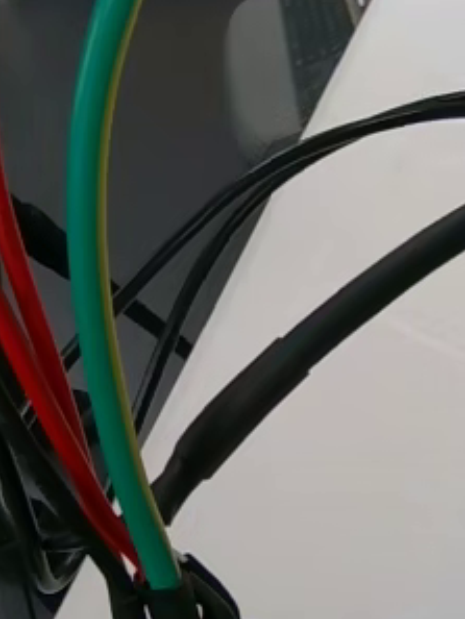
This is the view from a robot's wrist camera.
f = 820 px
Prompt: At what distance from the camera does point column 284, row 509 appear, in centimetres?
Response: Approximately 38 cm

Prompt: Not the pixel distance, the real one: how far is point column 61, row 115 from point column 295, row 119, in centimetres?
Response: Approximately 135 cm

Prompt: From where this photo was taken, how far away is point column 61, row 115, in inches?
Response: Approximately 92 in

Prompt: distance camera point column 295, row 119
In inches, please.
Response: Approximately 45 in

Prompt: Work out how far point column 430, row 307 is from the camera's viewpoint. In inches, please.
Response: Approximately 18 in

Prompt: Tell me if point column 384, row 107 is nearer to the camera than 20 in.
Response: No

